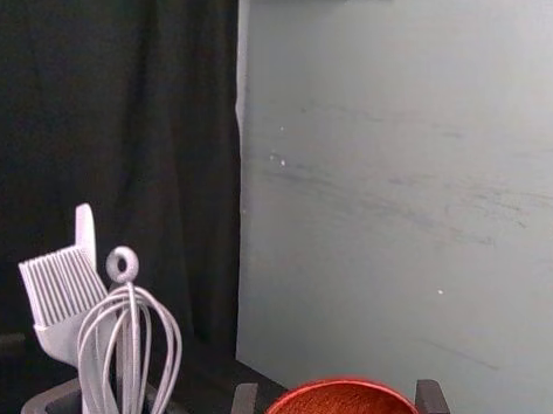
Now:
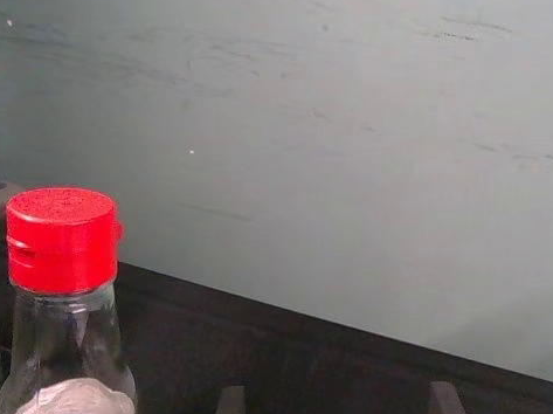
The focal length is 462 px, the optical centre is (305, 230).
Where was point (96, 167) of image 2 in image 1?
[342, 292]
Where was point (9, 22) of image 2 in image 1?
[283, 162]
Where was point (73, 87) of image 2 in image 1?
[330, 220]
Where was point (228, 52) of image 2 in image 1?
[493, 201]
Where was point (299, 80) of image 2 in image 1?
out of view
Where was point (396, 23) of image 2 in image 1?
out of view
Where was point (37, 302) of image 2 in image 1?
moved
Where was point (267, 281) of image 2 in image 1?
out of view
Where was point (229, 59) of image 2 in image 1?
[493, 208]
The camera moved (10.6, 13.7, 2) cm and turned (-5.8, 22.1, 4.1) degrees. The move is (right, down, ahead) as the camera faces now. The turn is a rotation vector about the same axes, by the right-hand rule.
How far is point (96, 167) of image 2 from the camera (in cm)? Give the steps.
Match in image 1: (342, 292)
Lens distortion: small
With the camera's turn undone = (342, 292) rotated by (5.8, -22.1, -4.1) degrees = (163, 250)
Parallax in y = 250 - 167 = 83 px
Pixels from centre = 250 - 230 = 20 px
Depth = (focal length * move down - pixels from centre * move ahead) / parallax = (462 * 13.7 - 20 * 2) / 83 = (6329.4 - 40) / 83 = 6289.4 / 83 = 75.8 cm
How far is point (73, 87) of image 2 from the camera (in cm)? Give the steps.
Match in image 1: (330, 220)
Lens distortion: small
With the camera's turn undone = (330, 220) rotated by (5.8, -22.1, -4.1) degrees = (143, 175)
Parallax in y = 175 - 87 = 88 px
Pixels from centre = 175 - 230 = -55 px
Depth = (focal length * move down - pixels from centre * move ahead) / parallax = (462 * 13.7 - (-55) * 2) / 88 = (6329.4 - (-110)) / 88 = 6439.4 / 88 = 73.2 cm
